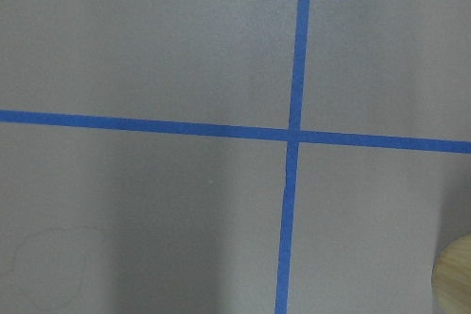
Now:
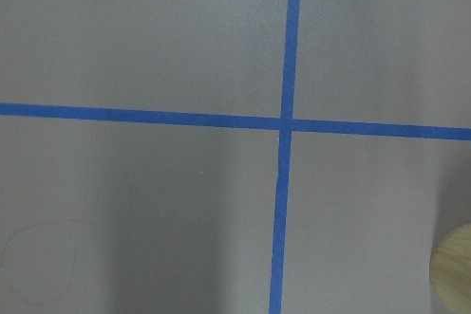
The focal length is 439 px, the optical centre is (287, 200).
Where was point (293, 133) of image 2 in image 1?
[301, 144]
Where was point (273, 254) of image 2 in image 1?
[279, 262]
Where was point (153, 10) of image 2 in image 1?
[165, 23]
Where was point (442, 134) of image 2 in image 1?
[445, 147]
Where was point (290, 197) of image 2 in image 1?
[296, 207]
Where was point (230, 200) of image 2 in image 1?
[237, 209]
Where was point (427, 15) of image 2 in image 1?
[432, 31]
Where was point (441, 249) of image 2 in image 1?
[443, 260]
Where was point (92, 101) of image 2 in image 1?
[104, 111]
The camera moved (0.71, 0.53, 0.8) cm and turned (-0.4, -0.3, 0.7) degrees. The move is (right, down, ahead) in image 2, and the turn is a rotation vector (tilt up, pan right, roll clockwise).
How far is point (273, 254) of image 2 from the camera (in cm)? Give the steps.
Match in image 1: (279, 262)
Lens distortion: small
Without the rotation = (279, 262) rotated by (0.4, 0.3, -0.7) degrees = (282, 259)
Parallax in x = 282 − 273 = 9 px, too small to triangulate
Estimated depth ≈ 36.0 cm
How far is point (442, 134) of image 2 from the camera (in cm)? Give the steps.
Match in image 1: (445, 147)
Lens distortion: small
Without the rotation = (445, 147) rotated by (0.4, 0.3, -0.7) degrees = (447, 142)
Parallax in y = 142 − 134 = 8 px, too small to triangulate
Estimated depth ≈ 36.1 cm
